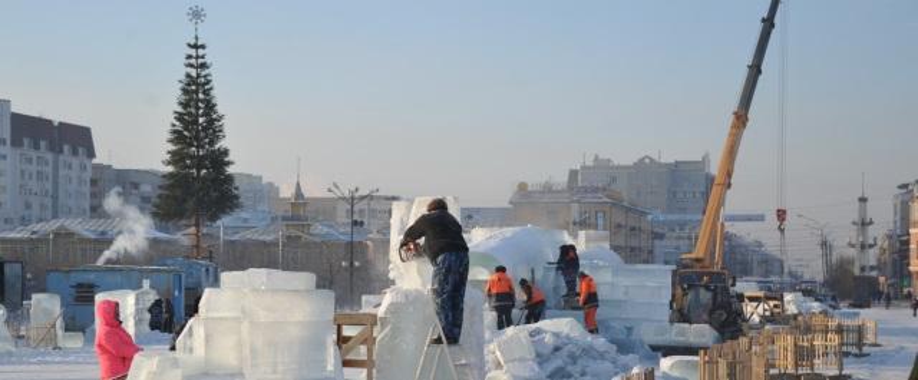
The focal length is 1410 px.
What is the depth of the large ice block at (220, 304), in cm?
1120.7
